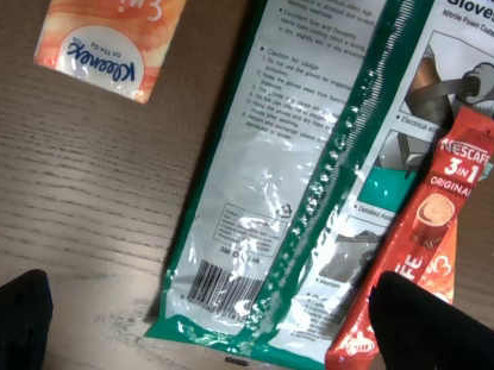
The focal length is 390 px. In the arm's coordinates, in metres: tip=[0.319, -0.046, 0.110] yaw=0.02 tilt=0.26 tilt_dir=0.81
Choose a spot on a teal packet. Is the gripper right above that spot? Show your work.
Teal packet: at (327, 132)
Spot straight below the gripper: (164, 158)
Offset right in the picture ≈ 0.076 m
Offset up in the picture ≈ 0.019 m
Picture right, in the arm's axes = (cos(yaw), sin(yaw)) = (cos(0.02), sin(0.02)) = (1.000, 0.020)
Picture up, in the arm's axes = (-sin(yaw), cos(yaw)) = (-0.020, 1.000)
Move = offset right · picture right + offset up · picture up = 0.076 · (1.000, 0.020) + 0.019 · (-0.020, 1.000) = (0.076, 0.021) m
New position = tip + move = (0.319, -0.046) + (0.076, 0.021) = (0.395, -0.025) m
Length of the move = √(0.076² + 0.021²) = 0.079 m
Lined up (within 0.02 m)? 0.079 ≥ 0.02, so no
